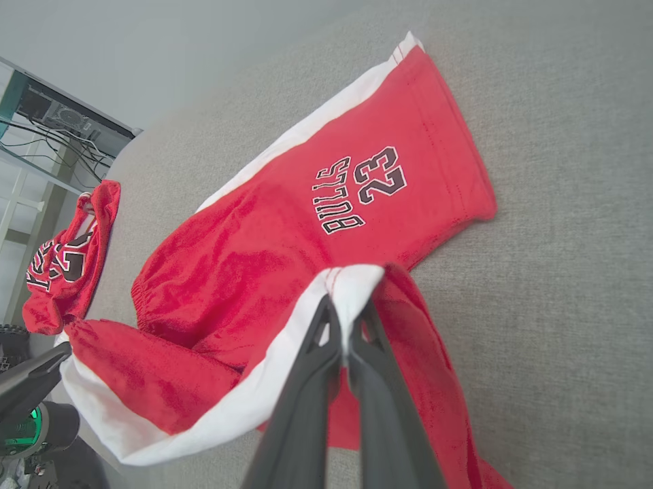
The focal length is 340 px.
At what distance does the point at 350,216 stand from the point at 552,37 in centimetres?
17.5

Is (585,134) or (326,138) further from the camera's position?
(326,138)

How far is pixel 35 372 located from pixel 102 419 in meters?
0.095

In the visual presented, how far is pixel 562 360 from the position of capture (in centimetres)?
14.4

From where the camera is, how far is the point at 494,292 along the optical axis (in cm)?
16.9

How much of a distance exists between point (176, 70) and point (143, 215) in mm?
478

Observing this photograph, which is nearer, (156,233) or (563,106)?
(563,106)

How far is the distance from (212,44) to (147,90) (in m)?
0.266

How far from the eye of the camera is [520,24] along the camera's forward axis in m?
0.226

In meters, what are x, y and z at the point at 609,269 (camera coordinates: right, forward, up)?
(0.128, 0.144, -0.012)

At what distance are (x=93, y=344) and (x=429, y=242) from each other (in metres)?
0.228

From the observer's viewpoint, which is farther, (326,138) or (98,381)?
(326,138)

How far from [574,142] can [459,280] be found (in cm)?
9.6

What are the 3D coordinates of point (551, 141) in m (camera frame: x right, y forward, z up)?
(0.125, 0.179, 0.057)

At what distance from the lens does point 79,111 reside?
1.314 m

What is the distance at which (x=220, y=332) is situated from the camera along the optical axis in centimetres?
25.7

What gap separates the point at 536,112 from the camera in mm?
191

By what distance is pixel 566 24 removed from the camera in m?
0.204

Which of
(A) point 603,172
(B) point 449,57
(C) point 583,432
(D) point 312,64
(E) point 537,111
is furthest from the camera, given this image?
(D) point 312,64

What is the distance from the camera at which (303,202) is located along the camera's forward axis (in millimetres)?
253

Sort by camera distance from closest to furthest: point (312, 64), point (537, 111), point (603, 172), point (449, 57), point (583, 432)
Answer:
point (583, 432)
point (603, 172)
point (537, 111)
point (449, 57)
point (312, 64)

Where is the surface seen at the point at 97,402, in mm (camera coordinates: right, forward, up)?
(-131, 194, -91)

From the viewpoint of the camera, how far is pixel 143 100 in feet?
2.884
